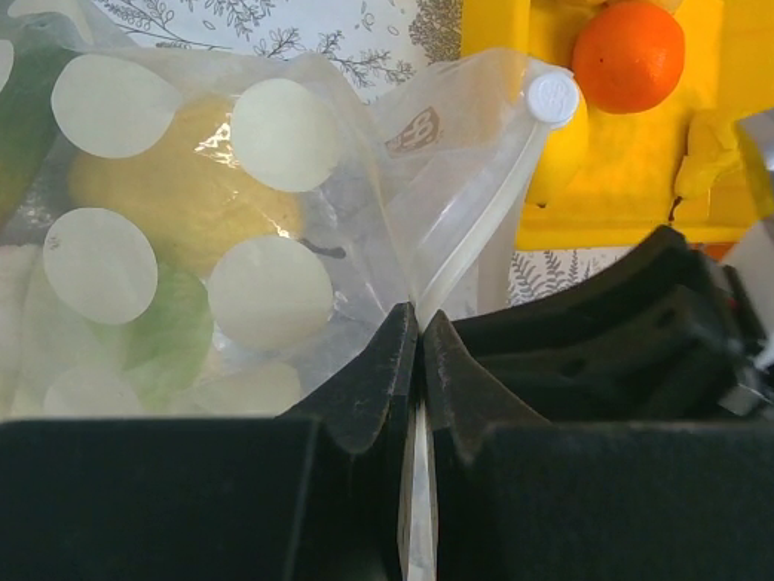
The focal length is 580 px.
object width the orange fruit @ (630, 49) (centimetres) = 7.5
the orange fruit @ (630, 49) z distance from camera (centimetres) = 37.9
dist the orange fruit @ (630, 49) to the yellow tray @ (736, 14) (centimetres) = 26.2
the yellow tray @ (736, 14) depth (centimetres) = 55.7
